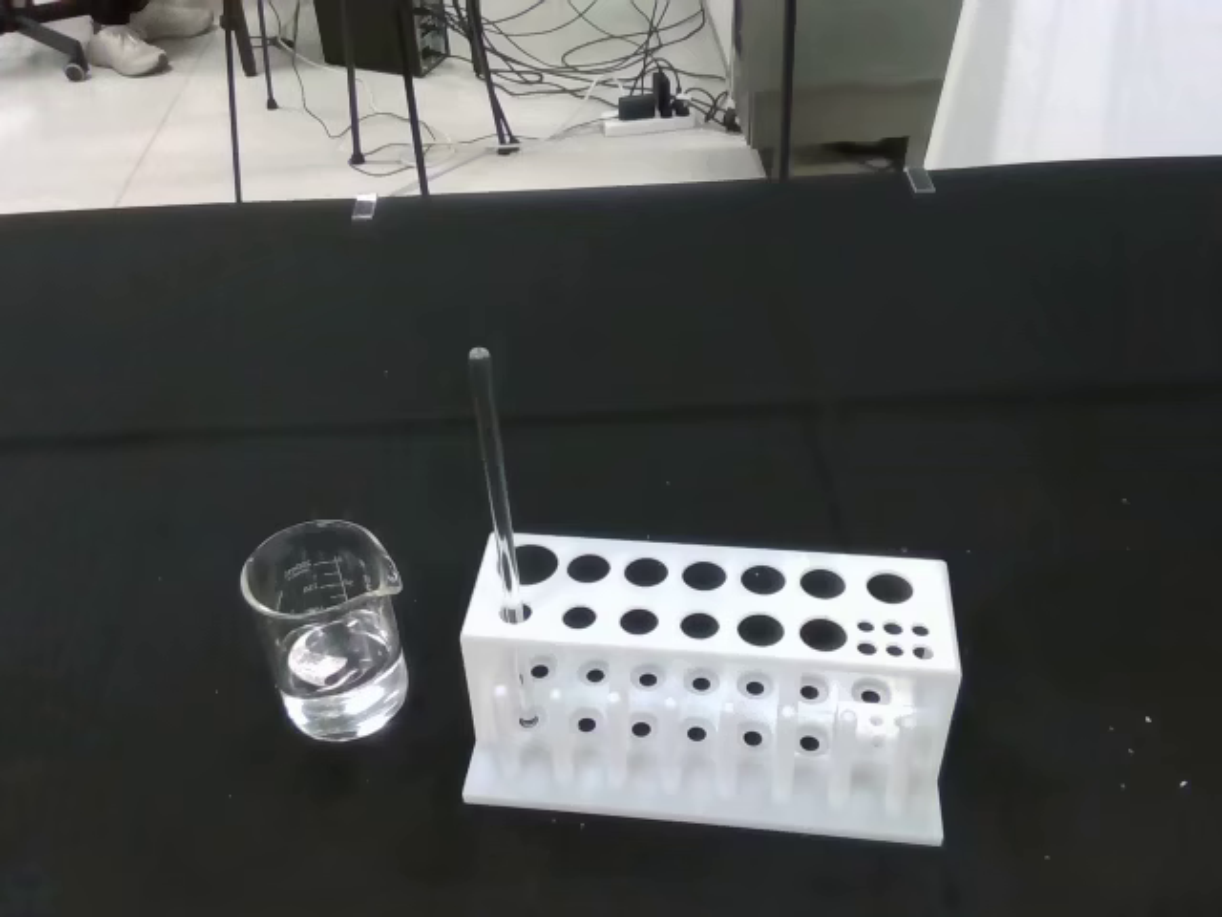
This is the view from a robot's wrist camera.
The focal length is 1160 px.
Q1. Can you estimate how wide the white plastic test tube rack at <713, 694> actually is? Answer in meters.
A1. It measures about 0.132 m.

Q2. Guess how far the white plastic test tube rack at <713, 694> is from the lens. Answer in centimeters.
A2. Roughly 54.2 cm from the viewpoint.

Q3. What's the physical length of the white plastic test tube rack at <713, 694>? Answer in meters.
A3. close to 0.225 m

